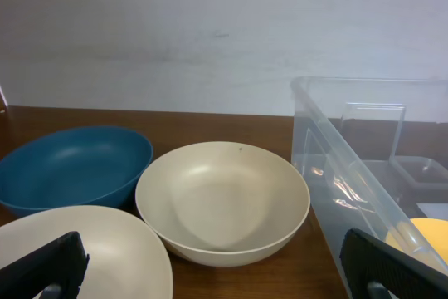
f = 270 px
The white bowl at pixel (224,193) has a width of 188 millimetres.
